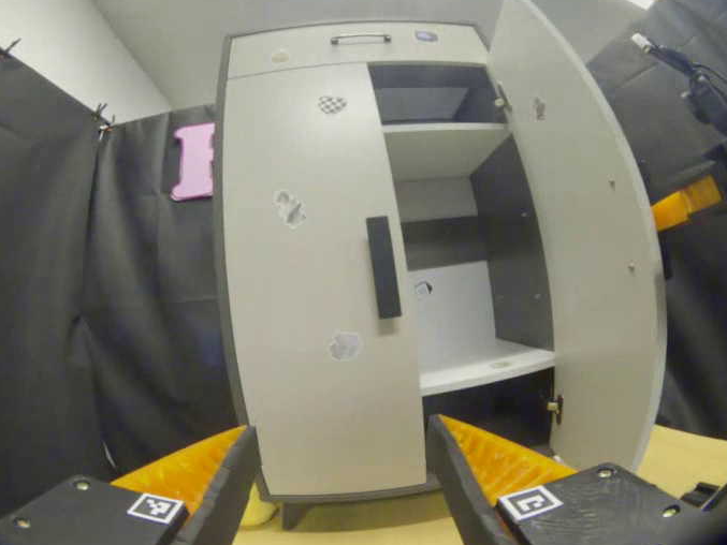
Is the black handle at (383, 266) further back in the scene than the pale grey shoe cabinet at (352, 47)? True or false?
false
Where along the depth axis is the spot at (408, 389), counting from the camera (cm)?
45.0 cm
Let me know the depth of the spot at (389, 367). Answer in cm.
45.4 cm
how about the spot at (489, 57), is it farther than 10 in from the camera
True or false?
true
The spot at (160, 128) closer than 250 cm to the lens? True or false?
true
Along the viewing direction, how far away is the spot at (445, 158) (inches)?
26.2 in
